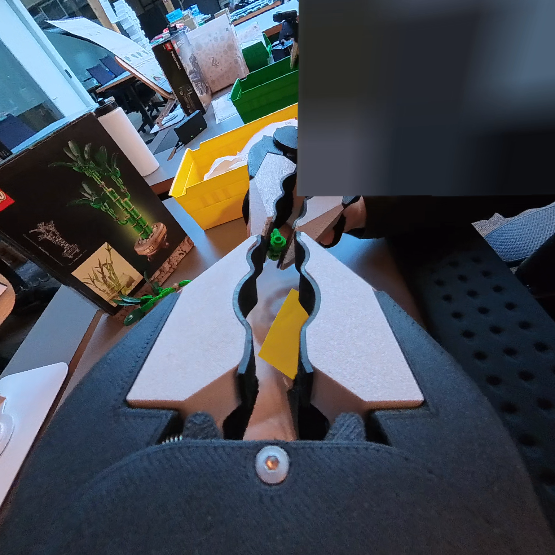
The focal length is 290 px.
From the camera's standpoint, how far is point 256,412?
316 millimetres

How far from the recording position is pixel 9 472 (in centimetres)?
37.5

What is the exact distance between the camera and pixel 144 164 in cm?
87.8

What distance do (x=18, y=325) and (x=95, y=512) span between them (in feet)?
9.020

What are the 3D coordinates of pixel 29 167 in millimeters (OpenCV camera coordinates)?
(-307, -136, 354)

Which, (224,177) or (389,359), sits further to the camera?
(224,177)

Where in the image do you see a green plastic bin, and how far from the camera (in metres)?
(264, 92), 0.754 metres

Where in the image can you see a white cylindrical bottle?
[130, 141]

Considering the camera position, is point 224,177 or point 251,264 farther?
point 224,177

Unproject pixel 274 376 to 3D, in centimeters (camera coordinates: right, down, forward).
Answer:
(-0.4, 11.0, 33.4)

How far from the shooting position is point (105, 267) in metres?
0.445

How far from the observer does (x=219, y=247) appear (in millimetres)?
542

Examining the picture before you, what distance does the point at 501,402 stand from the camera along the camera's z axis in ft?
0.756

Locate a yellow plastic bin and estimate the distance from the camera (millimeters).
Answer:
(210, 192), 524 millimeters

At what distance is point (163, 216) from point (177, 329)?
0.475m

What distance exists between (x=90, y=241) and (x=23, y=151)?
12.9cm

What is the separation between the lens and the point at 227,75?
1.335 m

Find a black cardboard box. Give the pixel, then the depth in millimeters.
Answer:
(66, 216), 394 millimeters

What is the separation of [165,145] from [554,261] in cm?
114.4

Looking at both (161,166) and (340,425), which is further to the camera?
(161,166)

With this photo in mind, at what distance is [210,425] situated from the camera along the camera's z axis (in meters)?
0.061
